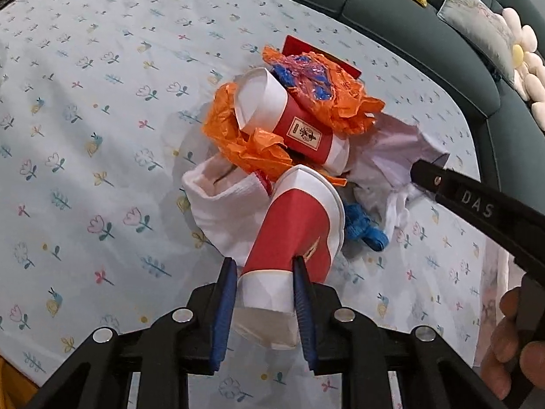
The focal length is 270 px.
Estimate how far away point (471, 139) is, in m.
0.37
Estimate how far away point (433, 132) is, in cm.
33.5
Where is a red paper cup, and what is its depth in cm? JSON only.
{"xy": [297, 225], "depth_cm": 13.2}
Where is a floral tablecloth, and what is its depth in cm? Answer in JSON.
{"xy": [43, 155], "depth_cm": 18.1}
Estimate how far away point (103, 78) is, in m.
0.23
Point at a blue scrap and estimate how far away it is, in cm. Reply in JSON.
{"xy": [363, 225], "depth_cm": 21.3}
